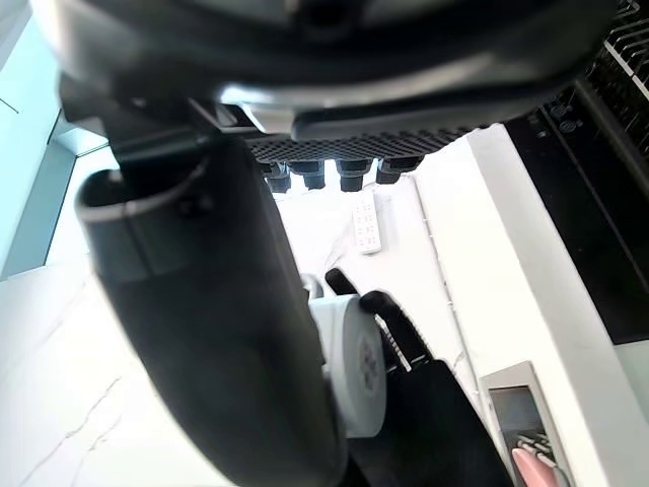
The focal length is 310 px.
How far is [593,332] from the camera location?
0.792ft

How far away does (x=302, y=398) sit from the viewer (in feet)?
0.230

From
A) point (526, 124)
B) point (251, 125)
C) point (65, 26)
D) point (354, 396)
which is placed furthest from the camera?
point (526, 124)

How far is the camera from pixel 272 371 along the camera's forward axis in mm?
64

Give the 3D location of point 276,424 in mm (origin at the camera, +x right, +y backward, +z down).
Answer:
(-11, -67, 39)

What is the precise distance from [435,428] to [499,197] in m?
0.243

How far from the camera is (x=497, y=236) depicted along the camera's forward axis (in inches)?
13.51

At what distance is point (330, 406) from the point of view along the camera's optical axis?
84 millimetres

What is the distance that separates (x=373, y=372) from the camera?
0.173m

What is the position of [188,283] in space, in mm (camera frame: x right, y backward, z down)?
(-25, -53, 6)

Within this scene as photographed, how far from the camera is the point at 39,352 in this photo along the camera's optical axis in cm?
119.3

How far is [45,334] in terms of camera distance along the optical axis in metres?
1.214

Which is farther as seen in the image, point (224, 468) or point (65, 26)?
point (224, 468)

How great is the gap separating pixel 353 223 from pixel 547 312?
0.760 meters

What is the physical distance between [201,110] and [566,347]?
12.14 inches

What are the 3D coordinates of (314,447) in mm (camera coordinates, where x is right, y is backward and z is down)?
(-3, -75, 49)

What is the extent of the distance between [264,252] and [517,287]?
1.065 ft

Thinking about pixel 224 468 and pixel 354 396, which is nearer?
pixel 224 468

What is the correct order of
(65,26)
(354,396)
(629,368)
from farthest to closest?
(629,368), (354,396), (65,26)

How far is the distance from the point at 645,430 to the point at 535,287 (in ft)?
0.400

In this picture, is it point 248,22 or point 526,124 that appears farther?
point 526,124

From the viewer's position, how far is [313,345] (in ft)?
0.252
